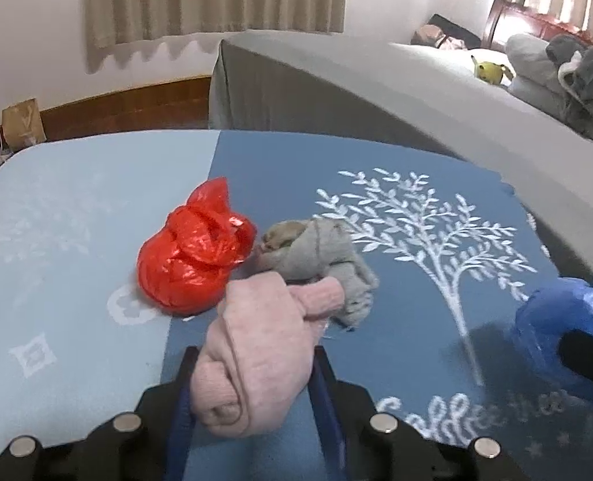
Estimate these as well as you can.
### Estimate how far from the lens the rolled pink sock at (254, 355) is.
Estimated at 9.2 cm.

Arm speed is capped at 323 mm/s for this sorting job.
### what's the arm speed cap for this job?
323 mm/s

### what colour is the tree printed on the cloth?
The printed tree is white.

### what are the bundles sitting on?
a table with a printed blue cover

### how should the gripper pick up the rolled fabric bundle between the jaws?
Close gently around its middle so it stays rolled up.

